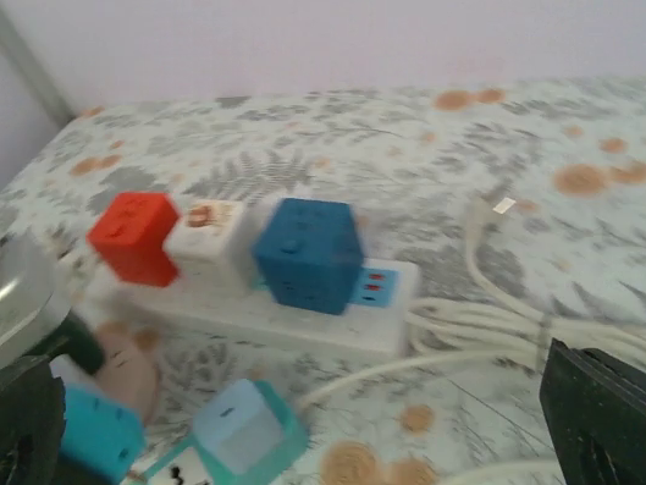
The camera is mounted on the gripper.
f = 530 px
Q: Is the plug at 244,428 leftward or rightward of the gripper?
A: left
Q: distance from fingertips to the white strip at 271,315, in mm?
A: 314
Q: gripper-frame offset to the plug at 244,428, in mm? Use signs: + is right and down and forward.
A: (-39, 177, 142)
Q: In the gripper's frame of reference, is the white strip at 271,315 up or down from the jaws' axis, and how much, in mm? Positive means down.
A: 183
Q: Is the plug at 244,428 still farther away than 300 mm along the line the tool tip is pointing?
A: Nope
